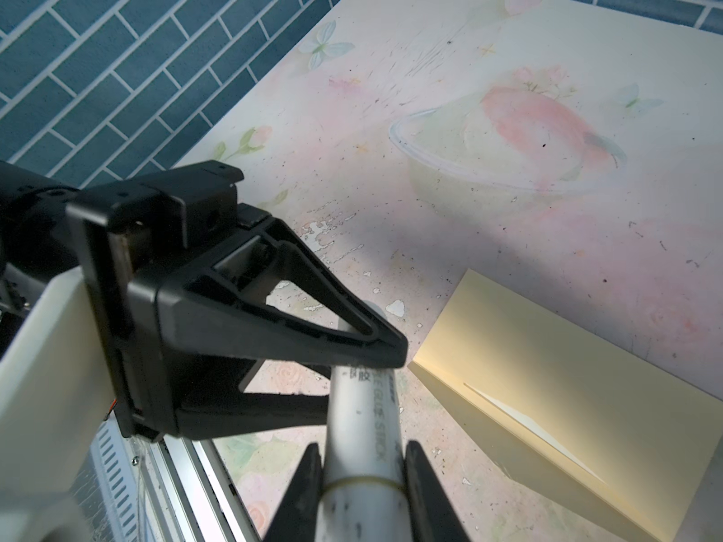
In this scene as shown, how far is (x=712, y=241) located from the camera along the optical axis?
0.281m

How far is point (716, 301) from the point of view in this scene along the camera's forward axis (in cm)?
26.3

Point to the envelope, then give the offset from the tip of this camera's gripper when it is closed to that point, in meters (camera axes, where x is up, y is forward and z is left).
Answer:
[576,375], offset (-0.033, 0.178, -0.193)

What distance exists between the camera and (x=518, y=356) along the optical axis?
0.288 m

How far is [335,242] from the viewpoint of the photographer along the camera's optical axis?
39.8cm

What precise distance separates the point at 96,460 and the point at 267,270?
0.447 meters

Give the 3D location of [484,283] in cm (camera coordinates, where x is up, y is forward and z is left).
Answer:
(-1.3, 32.2, -12.9)

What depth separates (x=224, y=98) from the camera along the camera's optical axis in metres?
0.620

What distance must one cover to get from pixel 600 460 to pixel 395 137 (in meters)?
0.400

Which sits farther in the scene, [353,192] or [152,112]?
[152,112]

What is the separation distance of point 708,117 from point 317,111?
475 mm

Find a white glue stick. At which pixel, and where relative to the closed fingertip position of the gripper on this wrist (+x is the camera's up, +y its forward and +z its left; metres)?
(369,422), offset (0.011, -0.001, -0.004)

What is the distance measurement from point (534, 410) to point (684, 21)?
487mm

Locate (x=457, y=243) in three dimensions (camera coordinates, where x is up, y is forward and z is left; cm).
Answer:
(2.8, 35.0, -10.9)

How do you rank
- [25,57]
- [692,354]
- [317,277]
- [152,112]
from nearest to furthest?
1. [317,277]
2. [692,354]
3. [25,57]
4. [152,112]

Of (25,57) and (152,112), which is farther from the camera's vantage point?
(152,112)

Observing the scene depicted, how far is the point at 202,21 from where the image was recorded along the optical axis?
1.746 feet

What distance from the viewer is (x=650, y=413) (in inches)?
9.71

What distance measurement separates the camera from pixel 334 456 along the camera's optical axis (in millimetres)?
84
